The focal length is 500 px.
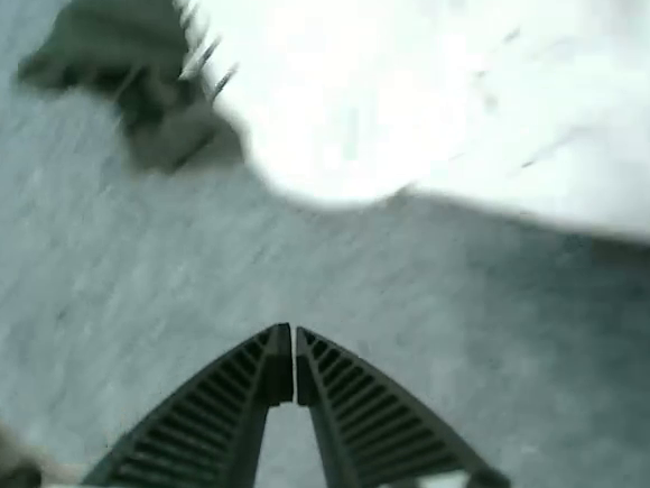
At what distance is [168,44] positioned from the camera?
0.220 meters

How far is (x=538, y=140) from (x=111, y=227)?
0.699ft

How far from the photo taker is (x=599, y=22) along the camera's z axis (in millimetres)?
152

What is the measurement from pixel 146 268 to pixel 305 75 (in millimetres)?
134

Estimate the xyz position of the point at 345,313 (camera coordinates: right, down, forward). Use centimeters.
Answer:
(0.9, 3.0, 21.8)

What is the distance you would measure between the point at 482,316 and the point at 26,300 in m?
0.253

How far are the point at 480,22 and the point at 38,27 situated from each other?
0.265m

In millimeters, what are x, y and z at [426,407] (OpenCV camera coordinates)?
(19, 31, 96)

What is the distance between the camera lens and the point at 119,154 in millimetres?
273

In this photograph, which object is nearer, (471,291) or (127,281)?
(471,291)

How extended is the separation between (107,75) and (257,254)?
0.104 m

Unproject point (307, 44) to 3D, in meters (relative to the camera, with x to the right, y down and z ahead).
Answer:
(-0.006, -0.074, 0.189)

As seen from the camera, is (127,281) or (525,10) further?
(127,281)

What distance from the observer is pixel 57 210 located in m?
0.288

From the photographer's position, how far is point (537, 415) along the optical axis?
18.6 centimetres

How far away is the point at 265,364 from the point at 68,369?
21.1 cm

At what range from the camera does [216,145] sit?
0.797 ft

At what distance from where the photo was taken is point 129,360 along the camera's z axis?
0.261 metres

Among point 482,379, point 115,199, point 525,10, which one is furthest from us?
point 115,199

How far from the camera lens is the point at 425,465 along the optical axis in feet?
0.268

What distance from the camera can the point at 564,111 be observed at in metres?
0.162

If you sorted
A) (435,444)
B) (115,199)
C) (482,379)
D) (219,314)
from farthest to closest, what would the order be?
(115,199)
(219,314)
(482,379)
(435,444)

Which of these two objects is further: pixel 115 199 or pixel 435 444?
pixel 115 199
